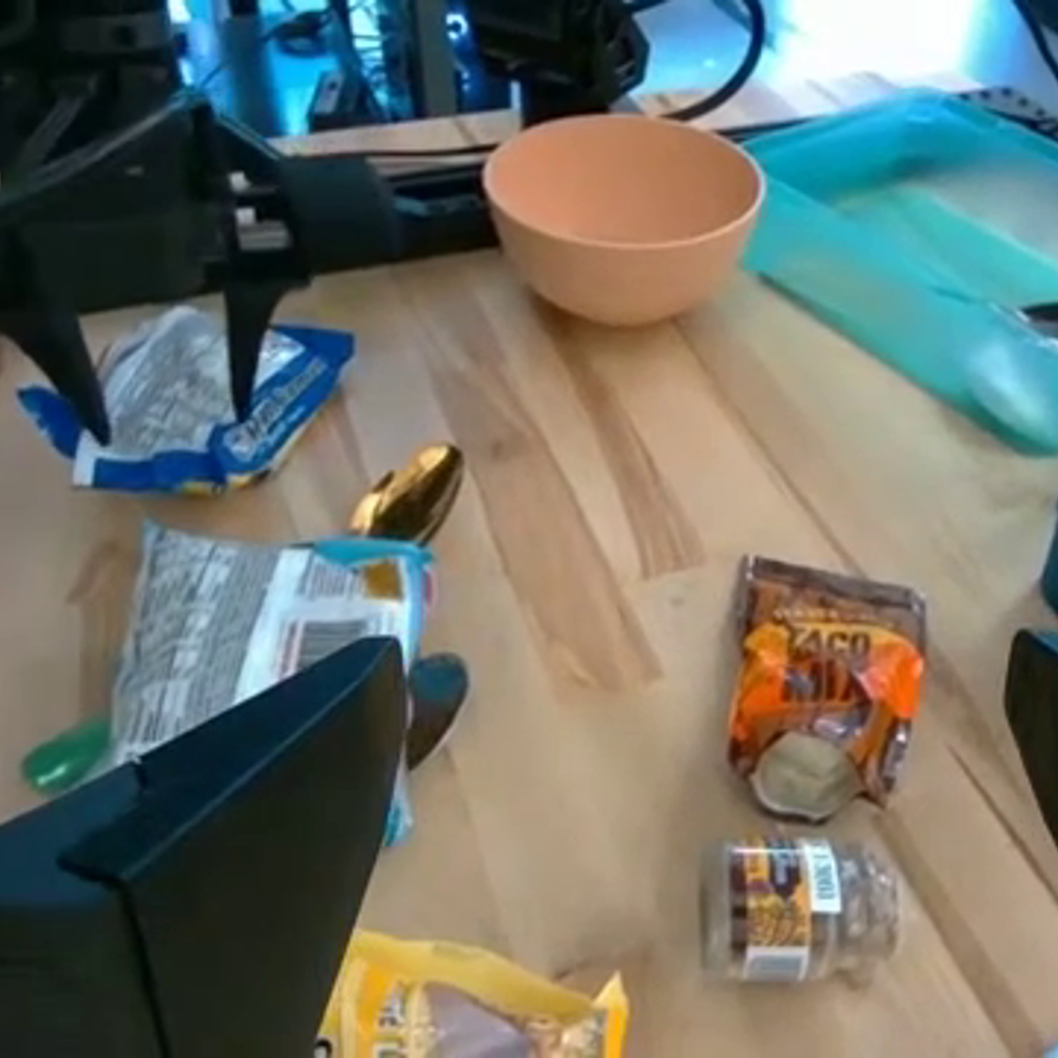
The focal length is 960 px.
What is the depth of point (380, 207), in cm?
34.5
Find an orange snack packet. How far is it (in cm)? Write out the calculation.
Pixel: (830, 677)
Edge pixels: (737, 684), (918, 699)
Apparent span = sqrt((918 - 737)**2 + (699 - 684)**2) = 182 px
Physical span ~ 6.6 cm
Depth = focal length * physical span / apparent span = 960 * 6.6 / 182 = 34.8 cm
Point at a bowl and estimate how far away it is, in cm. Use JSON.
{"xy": [621, 189], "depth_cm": 56.8}
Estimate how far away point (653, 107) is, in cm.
76.3
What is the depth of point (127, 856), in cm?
6.1
